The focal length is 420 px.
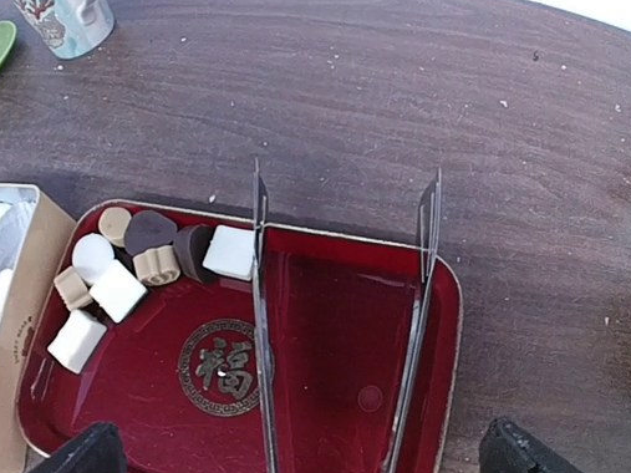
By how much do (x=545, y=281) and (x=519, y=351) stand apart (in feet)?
0.154

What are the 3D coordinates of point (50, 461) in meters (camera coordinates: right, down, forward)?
(-0.054, 0.048, 0.067)

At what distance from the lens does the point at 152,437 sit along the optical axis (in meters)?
0.207

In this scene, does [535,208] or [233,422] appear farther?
[535,208]

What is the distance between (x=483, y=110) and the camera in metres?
0.288

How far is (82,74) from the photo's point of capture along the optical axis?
0.340m

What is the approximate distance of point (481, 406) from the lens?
8.11 inches

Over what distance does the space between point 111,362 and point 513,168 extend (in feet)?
0.942

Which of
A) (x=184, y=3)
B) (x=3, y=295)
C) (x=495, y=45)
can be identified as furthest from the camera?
(x=184, y=3)

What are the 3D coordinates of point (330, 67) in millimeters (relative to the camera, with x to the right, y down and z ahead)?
(13, -132, 313)

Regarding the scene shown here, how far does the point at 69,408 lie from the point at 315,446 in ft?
0.494

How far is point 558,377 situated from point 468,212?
116 millimetres

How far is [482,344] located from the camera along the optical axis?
220 mm

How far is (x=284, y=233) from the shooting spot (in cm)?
23.6

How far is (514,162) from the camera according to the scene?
10.53 inches

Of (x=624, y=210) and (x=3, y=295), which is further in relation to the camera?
(x=624, y=210)

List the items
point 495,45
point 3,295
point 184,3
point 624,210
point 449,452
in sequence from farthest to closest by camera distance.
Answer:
point 184,3
point 495,45
point 624,210
point 3,295
point 449,452

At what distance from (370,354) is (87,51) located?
383 mm

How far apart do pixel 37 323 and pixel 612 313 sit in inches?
14.22

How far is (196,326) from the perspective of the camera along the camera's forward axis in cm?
23.2

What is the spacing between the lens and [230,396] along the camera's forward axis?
0.215 metres

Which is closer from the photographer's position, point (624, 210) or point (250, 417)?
point (250, 417)

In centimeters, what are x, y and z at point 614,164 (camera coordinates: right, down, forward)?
(22.7, -5.2, 26.2)
